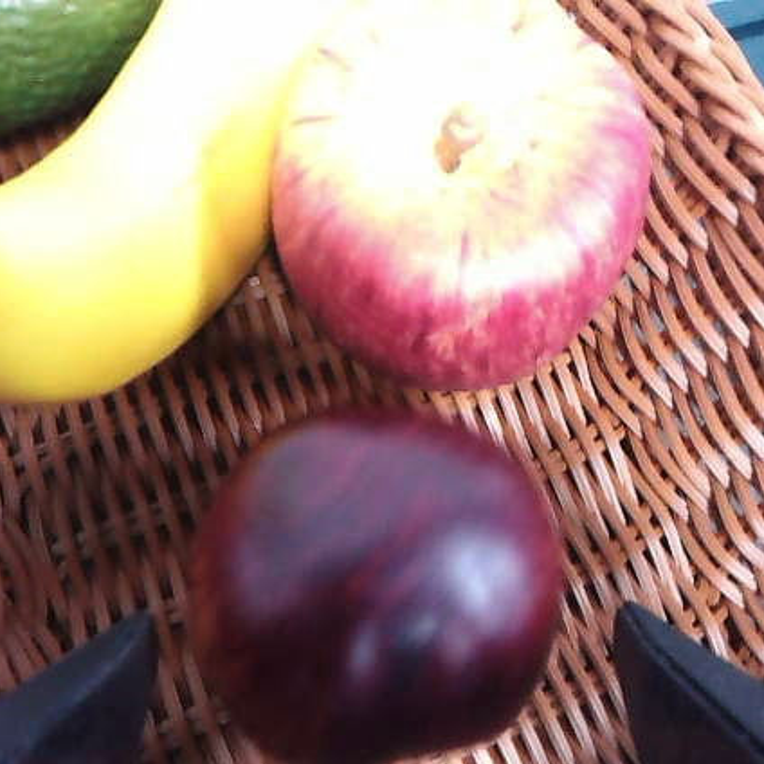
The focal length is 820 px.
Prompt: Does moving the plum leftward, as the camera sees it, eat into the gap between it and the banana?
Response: Yes.

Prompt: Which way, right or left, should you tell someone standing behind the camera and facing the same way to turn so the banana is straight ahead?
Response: Left.

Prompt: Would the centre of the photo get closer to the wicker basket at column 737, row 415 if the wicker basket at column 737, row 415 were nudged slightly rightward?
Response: No.

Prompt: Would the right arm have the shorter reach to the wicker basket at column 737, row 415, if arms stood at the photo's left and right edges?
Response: Yes.

